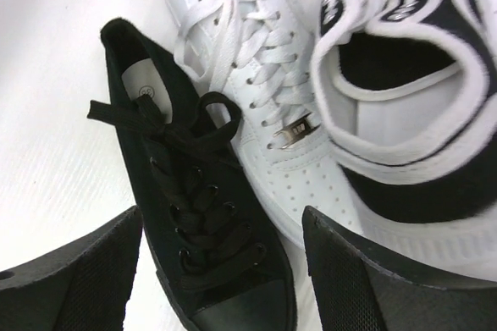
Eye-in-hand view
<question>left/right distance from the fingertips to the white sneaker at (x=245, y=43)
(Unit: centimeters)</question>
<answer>right 1.5 cm</answer>
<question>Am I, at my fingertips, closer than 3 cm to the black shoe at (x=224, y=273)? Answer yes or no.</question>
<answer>no</answer>
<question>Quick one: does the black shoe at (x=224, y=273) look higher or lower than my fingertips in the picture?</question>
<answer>lower</answer>
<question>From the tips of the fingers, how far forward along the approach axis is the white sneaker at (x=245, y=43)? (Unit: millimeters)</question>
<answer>roughly 91 mm</answer>
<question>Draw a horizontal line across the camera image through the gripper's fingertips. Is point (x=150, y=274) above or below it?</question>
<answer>below</answer>
